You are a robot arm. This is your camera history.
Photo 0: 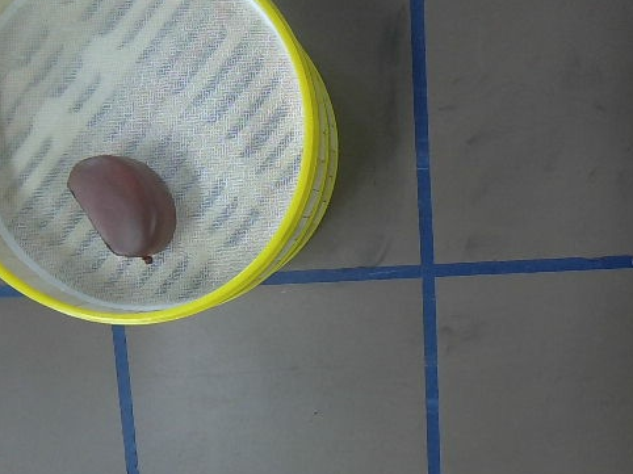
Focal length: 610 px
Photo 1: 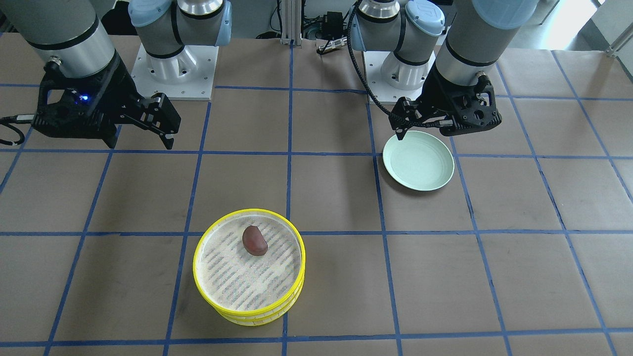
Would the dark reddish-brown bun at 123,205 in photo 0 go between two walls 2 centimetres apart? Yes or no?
no
